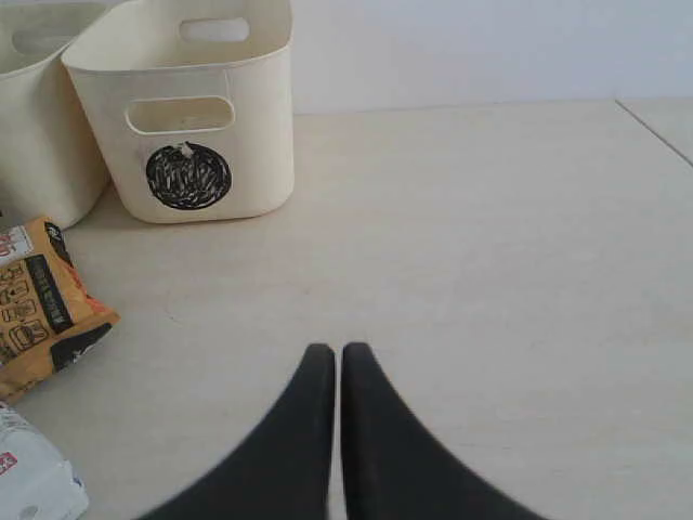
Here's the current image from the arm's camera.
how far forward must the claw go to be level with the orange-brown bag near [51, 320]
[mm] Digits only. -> 185
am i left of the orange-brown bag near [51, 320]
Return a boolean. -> false
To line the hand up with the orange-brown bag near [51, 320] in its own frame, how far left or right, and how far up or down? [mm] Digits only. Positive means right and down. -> [-173, 88]
